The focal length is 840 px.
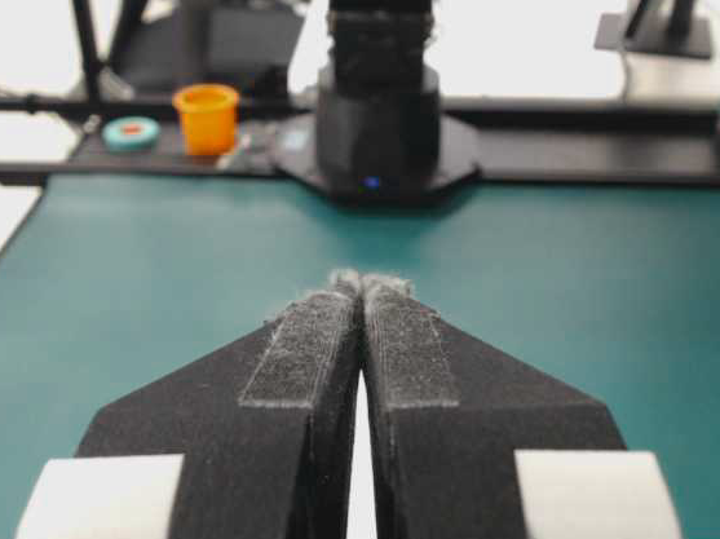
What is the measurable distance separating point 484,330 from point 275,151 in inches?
13.79

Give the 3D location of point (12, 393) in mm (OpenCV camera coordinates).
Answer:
(-235, 84, 571)

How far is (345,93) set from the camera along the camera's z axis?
0.786 meters

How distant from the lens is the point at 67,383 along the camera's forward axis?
0.580 metres

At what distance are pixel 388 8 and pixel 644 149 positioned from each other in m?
0.343

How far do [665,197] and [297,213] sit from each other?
0.357 metres

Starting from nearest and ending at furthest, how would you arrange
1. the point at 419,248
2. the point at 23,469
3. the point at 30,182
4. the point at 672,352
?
1. the point at 23,469
2. the point at 672,352
3. the point at 419,248
4. the point at 30,182

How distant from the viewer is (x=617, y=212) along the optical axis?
31.11 inches

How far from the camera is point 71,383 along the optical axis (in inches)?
22.85

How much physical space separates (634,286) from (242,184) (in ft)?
1.281

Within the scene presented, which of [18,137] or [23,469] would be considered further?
[18,137]

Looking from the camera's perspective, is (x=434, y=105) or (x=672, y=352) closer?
(x=672, y=352)

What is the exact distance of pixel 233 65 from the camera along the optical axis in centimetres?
188.3

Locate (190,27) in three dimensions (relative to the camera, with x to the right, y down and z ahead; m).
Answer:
(-0.367, -0.524, 1.829)

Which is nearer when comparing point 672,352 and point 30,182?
point 672,352

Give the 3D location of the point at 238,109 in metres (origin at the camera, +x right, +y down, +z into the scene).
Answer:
(-0.143, -0.189, 0.991)

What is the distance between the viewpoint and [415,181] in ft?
2.650

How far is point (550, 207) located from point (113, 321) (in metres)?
0.413

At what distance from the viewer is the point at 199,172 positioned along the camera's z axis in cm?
86.2

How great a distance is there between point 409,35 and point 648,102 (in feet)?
1.175

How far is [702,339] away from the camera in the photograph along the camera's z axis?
61.8cm

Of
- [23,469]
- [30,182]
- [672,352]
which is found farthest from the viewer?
[30,182]

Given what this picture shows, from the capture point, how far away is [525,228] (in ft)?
2.508
